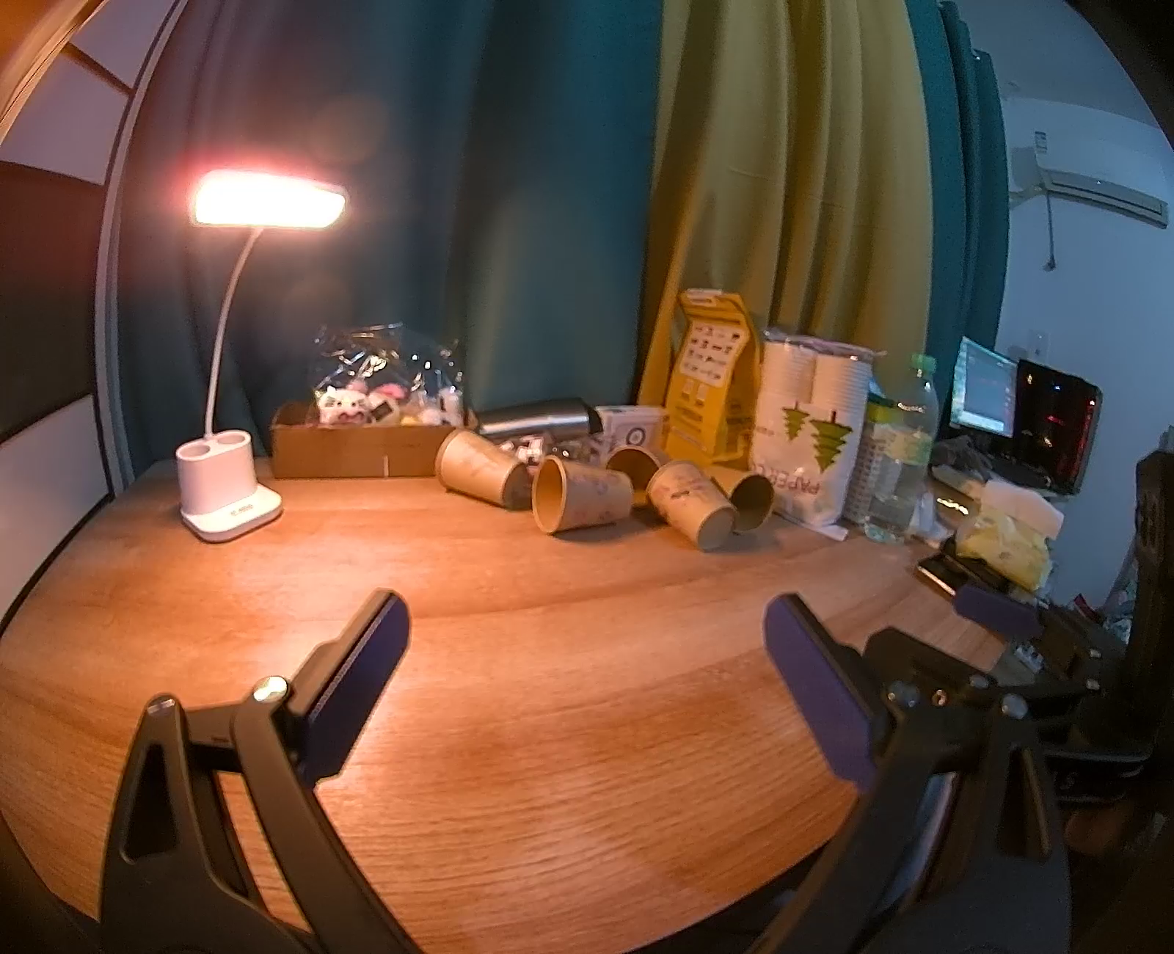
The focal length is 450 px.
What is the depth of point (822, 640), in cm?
8.5
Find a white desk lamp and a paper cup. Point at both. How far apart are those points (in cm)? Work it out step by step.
White desk lamp: at (221, 498), depth ≈ 33.5 cm
Paper cup: at (470, 465), depth ≈ 46.8 cm
Difference in the image plane ≈ 23.6 cm
Depth difference = 46.8 - 33.5 = 13.3 cm
Straight-line distance = √(difference in the image plane² + depth difference²) = √(23.6² + 13.3²) = 27.1 cm
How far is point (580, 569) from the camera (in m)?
0.387
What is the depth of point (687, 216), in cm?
54.9
